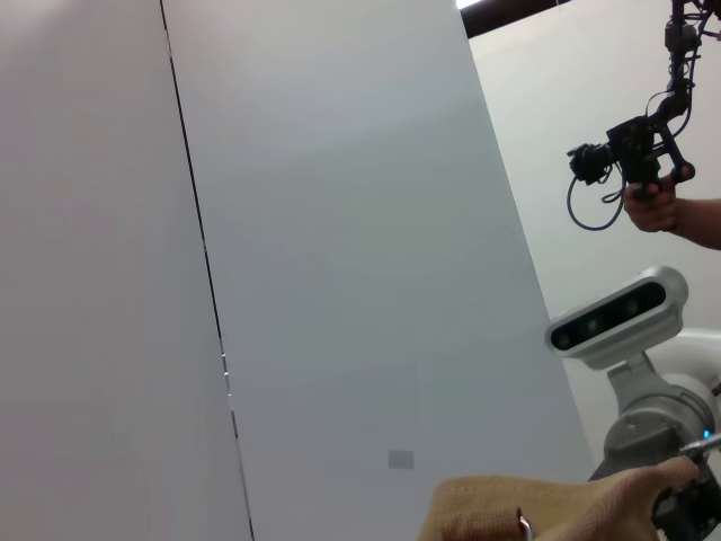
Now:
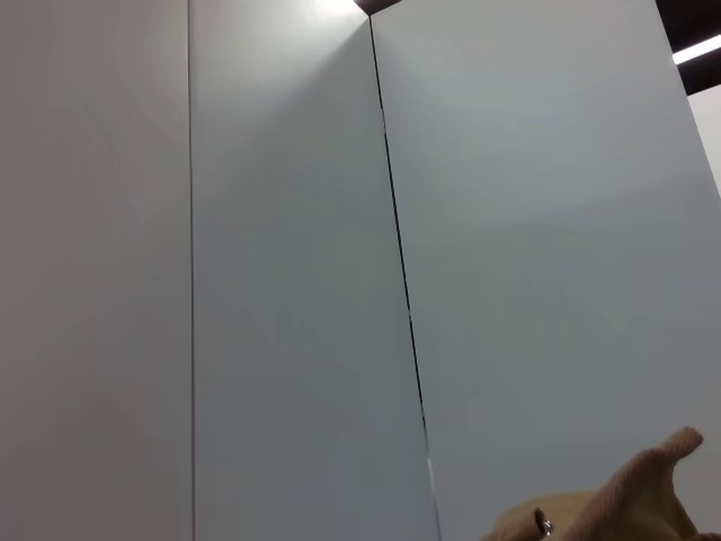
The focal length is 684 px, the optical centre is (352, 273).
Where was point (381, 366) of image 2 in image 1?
[174, 309]
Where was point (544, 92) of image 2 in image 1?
[333, 21]
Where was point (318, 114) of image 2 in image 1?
[86, 33]
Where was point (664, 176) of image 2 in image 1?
[444, 109]
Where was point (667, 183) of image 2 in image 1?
[447, 115]
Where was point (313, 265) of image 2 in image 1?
[88, 203]
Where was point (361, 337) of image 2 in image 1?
[149, 279]
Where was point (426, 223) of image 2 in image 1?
[219, 157]
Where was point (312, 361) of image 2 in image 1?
[91, 308]
